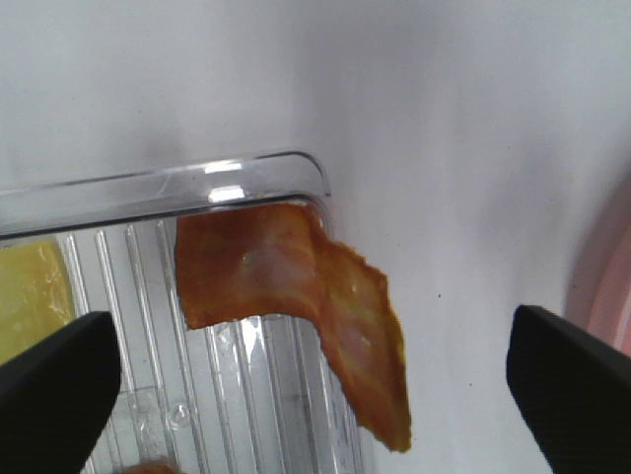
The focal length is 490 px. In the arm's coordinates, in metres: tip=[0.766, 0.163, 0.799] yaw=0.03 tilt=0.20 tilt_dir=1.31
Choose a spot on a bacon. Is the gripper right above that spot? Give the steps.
Bacon: pixel (266, 259)
Where the gripper would land: (301, 271)
Error right in the picture ≈ -0.013 m
Error up in the picture ≈ 0.005 m
Picture right, in the arm's axes = (cos(yaw), sin(yaw)) = (cos(0.03), sin(0.03)) = (1.000, 0.030)
Picture up, in the arm's axes = (-sin(yaw), cos(yaw)) = (-0.030, 1.000)
Move = error right * picture right + error up * picture up = -0.013 * (1.000, 0.030) + 0.005 * (-0.030, 1.000) = (-0.013, 0.005) m
Goal = tip + move = (0.766, 0.163) + (-0.013, 0.005) = (0.753, 0.168) m
Length of the move = sqrt((-0.013)^2 + 0.005^2) = 0.014 m
Lined up (within 0.02 m)? 0.014 < 0.02, so yes
